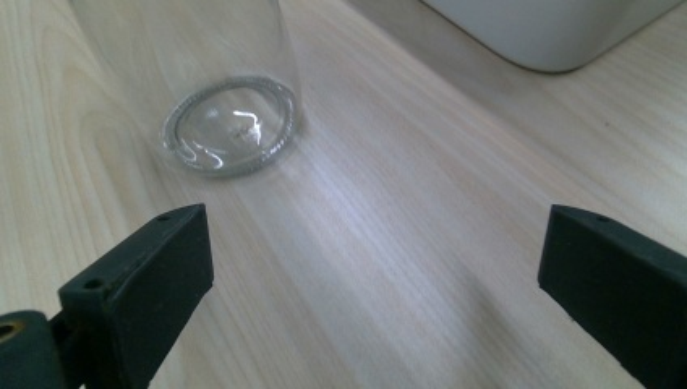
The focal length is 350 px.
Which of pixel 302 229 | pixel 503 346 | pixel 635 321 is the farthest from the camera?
pixel 302 229

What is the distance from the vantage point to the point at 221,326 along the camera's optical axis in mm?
117

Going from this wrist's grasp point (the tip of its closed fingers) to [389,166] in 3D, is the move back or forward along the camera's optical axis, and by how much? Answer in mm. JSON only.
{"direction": "forward", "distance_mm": 34}

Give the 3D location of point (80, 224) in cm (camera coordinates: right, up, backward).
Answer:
(-10.3, -1.2, -13.6)

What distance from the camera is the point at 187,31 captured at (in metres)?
0.19

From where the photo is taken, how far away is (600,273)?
7.3 cm

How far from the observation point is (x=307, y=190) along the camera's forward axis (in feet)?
0.47

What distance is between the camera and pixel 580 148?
0.15 meters

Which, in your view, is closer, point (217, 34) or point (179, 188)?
point (179, 188)

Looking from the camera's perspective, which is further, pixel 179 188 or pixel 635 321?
pixel 179 188

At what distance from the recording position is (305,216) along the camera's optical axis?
0.14 m

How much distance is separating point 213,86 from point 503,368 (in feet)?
0.55

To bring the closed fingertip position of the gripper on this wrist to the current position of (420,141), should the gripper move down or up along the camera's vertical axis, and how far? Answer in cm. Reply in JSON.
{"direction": "up", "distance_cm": 2.9}

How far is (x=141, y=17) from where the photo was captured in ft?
0.66

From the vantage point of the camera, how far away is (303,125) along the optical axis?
15.8 cm

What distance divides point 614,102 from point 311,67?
0.472ft

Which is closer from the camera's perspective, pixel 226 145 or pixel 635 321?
pixel 635 321

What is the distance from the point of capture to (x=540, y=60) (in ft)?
0.54

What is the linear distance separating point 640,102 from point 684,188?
0.05 m

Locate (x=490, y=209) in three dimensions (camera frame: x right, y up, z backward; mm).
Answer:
(57, -6, -136)

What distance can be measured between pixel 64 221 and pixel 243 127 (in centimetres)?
8.0

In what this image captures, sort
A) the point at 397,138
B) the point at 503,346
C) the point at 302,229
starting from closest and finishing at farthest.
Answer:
the point at 503,346 → the point at 302,229 → the point at 397,138

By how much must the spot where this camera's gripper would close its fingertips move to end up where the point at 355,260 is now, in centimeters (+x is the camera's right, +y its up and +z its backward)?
(-0.4, -1.7, -1.5)

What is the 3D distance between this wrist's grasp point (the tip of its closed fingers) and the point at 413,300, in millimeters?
34

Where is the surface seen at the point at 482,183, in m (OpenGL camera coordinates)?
(0.056, 0.004, -0.142)

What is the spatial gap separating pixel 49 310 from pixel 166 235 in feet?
0.28

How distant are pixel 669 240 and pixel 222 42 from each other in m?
0.22
